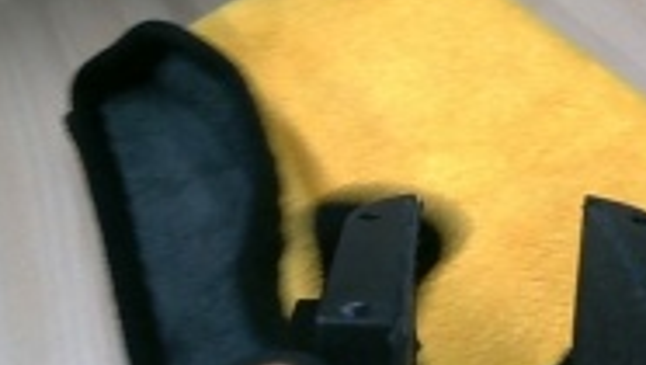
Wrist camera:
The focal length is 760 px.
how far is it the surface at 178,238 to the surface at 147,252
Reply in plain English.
Roughly 0.4in.
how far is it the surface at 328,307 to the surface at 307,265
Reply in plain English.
Roughly 5.2in.
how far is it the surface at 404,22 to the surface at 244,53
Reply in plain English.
Roughly 2.3in.
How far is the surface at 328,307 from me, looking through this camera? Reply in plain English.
Depth: 2.9in.
